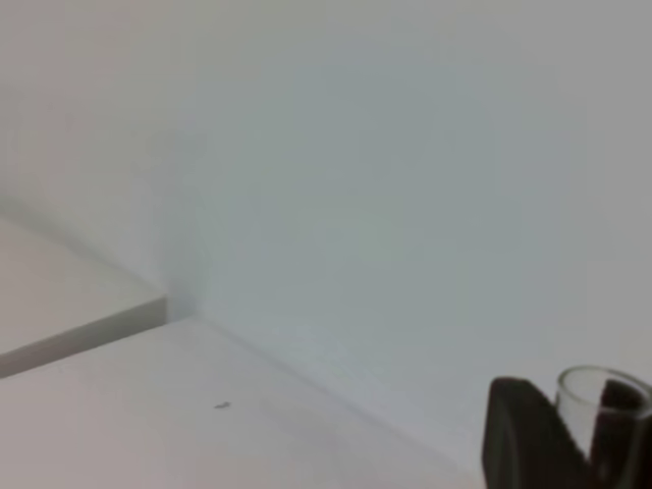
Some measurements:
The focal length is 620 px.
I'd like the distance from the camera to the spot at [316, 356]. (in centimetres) 47.8
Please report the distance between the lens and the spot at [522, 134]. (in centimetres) 34.6
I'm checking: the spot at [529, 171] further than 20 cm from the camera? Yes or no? yes
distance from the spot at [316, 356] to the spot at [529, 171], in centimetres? 21.4
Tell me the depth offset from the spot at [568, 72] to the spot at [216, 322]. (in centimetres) 22.0
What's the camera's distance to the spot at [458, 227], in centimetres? 38.2
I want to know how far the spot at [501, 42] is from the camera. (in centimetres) 34.2
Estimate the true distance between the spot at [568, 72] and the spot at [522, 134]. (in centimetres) 3.9
